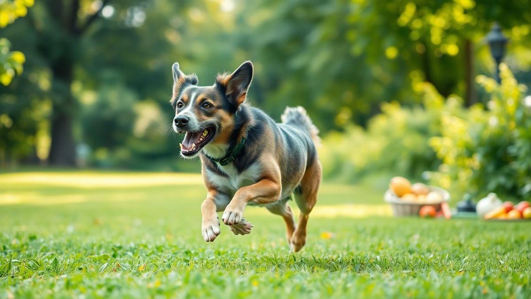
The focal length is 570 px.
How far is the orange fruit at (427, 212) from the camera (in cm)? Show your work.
Opposite edges: (419, 211), (436, 211)
True size ≈ 36.3 cm
Size in pixels = 436 - 419 = 17 px
Distance from the camera = focal length × true size / size in pixels = 570 × 36.3 / 17 = 1217.1 cm
